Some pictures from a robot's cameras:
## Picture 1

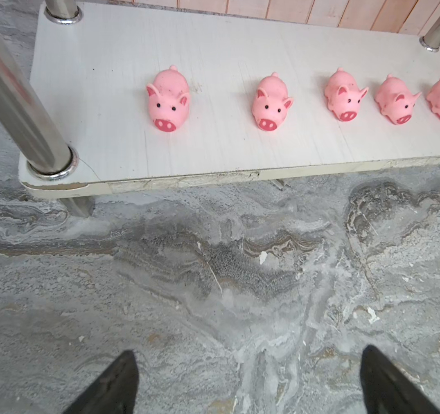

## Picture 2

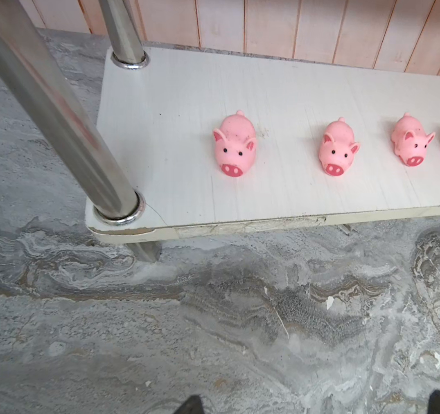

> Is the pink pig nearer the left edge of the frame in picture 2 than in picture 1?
no
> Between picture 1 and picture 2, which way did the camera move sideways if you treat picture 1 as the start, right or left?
left
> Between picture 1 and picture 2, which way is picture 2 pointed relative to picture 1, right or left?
left
